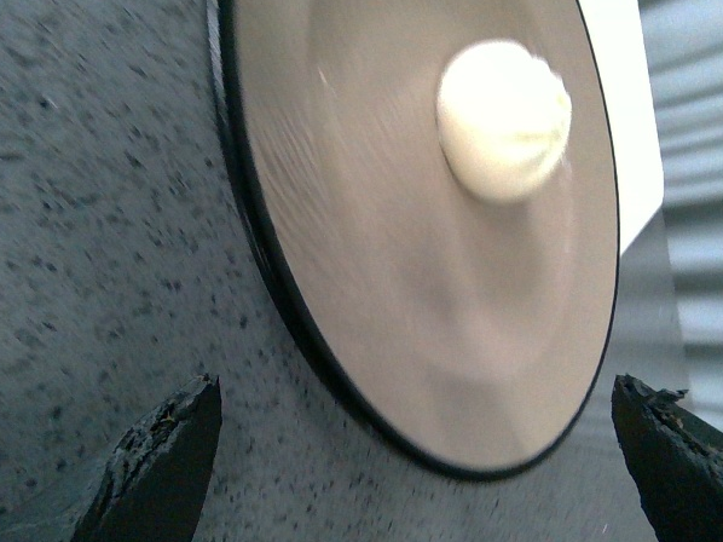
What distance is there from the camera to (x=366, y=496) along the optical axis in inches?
6.64

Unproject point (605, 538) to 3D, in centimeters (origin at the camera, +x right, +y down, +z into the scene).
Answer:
(17.2, 18.9, 32.9)

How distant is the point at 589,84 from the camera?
0.783ft

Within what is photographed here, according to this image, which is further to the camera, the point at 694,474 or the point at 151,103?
the point at 151,103

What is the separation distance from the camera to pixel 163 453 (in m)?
0.075

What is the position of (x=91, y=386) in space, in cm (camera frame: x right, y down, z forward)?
(-6.2, 2.7, 11.0)

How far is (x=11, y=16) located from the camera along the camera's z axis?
0.107 meters

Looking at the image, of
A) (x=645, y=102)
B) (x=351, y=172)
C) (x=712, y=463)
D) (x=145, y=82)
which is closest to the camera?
(x=712, y=463)

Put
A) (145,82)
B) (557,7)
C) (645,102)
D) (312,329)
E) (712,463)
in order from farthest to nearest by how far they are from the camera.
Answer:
(645,102), (557,7), (145,82), (312,329), (712,463)

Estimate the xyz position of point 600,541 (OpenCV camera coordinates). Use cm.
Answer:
(16.5, 18.7, 32.4)

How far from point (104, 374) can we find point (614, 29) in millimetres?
518

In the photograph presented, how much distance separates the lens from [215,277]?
136mm

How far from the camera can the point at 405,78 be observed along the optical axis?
6.95 inches

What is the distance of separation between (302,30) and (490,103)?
7.4 cm

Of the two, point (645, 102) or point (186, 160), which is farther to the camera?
point (645, 102)

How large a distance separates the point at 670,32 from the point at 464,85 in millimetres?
468

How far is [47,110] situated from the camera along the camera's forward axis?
0.110 metres

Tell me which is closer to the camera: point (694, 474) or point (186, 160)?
point (694, 474)

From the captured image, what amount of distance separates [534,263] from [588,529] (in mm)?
209

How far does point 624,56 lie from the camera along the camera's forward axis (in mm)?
466

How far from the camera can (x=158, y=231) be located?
0.126 metres

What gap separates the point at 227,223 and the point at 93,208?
36mm

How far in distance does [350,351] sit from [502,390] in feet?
0.269
